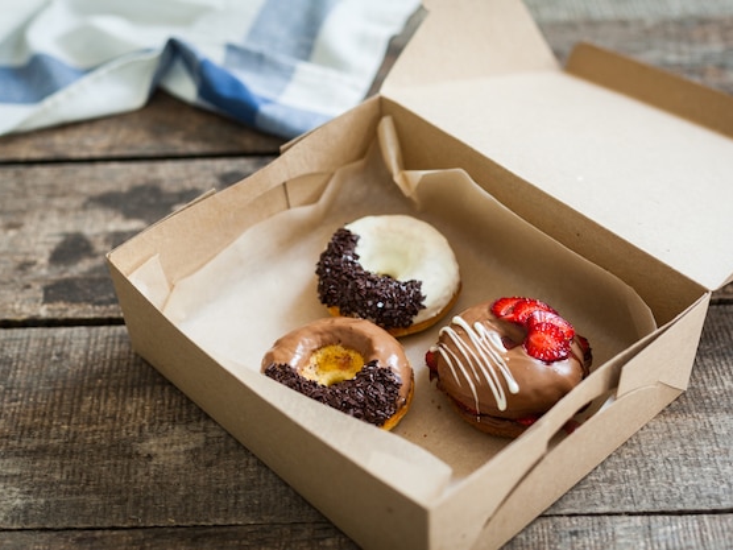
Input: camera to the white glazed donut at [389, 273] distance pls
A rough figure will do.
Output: 93 centimetres
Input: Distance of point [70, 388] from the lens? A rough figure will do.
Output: 88 centimetres
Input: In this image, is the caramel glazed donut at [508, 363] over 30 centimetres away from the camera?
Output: Yes
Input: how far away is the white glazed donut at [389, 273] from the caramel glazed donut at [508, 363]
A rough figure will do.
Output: 14 centimetres
